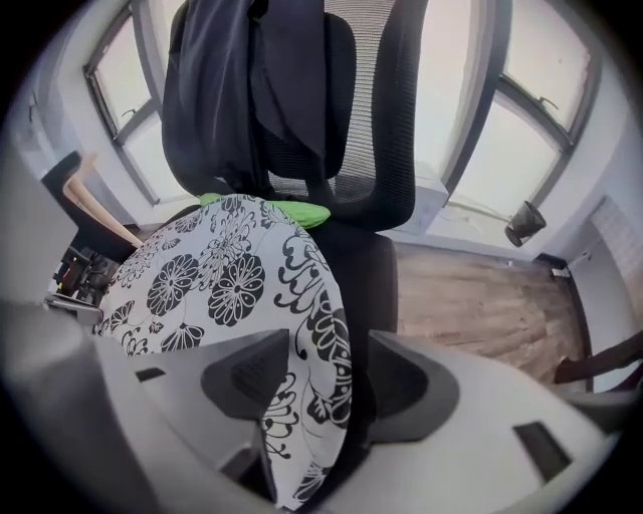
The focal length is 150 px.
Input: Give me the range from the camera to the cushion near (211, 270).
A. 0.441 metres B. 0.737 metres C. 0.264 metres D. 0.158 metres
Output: D
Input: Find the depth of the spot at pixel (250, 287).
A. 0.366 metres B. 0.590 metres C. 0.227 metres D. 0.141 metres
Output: D
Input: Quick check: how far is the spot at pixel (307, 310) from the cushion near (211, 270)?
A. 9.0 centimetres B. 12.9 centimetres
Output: B
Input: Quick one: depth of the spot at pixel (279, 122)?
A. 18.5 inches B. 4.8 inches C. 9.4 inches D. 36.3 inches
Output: B
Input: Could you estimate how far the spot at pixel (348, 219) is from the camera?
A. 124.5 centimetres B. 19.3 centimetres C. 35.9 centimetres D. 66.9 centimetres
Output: B
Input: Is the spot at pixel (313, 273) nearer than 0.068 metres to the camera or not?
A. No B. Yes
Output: A
